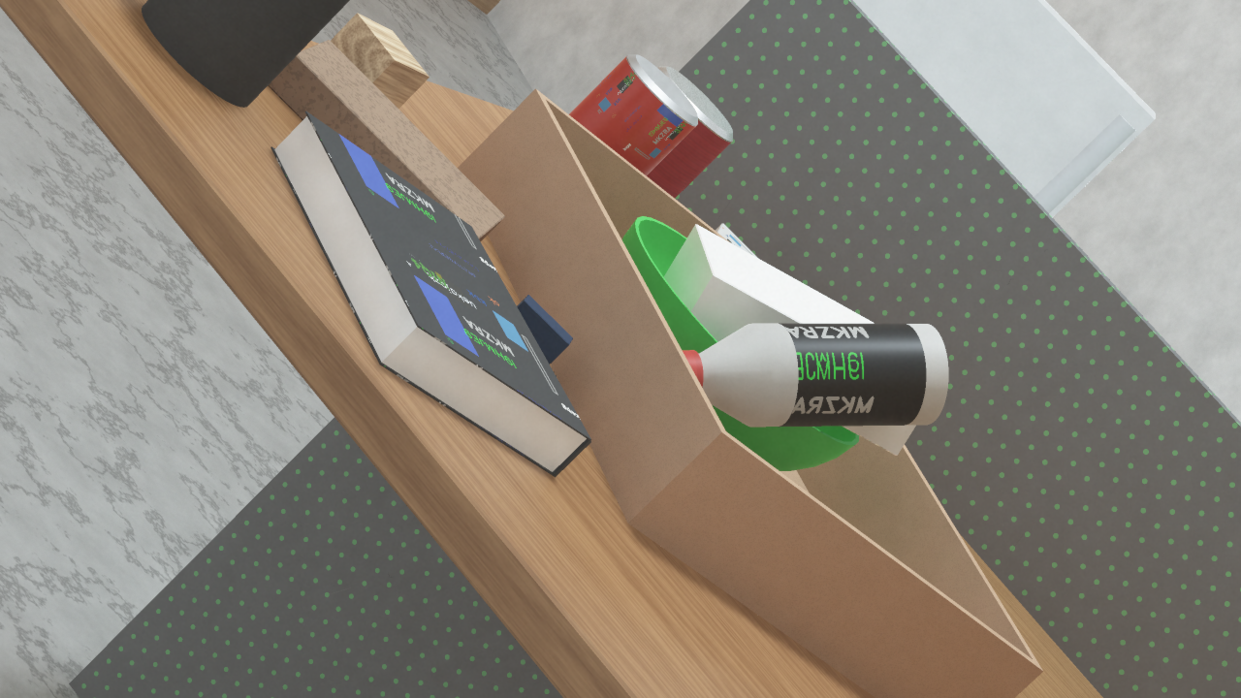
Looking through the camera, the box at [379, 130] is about 2.12 m away.
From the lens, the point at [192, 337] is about 3.81 m away.
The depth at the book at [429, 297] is 1.91 m.
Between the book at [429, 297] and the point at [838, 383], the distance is 0.30 m.
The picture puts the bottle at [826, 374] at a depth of 2.09 m.
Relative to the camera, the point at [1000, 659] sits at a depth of 2.13 m.
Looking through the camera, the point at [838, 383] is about 2.10 m away.
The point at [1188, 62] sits 5.18 m from the camera.
